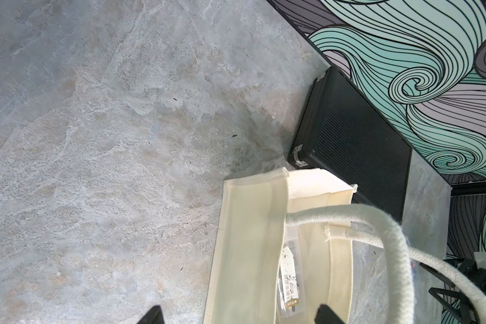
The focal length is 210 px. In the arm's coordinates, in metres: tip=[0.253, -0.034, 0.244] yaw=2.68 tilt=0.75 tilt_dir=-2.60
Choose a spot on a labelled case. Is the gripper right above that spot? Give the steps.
Labelled case: pixel (348, 141)
Where the gripper would land: (165, 250)
Error right in the picture ≈ 0.336 m
Error up in the picture ≈ 0.188 m
Picture right, in the arm's axes = (cos(yaw), sin(yaw)) = (cos(2.68), sin(2.68)) = (-0.895, 0.445)
Picture up, in the arm's axes = (-sin(yaw), cos(yaw)) = (-0.445, -0.895)
Move = error right · picture right + error up · picture up = 0.336 · (-0.895, 0.445) + 0.188 · (-0.445, -0.895) = (-0.384, -0.019) m
Goal = tip + move = (0.253, -0.034) + (-0.384, -0.019) = (-0.131, -0.053) m
Distance to move = √((-0.384)² + (-0.019)²) = 0.384 m
Lined up (within 0.02 m)? 0.384 ≥ 0.02, so no
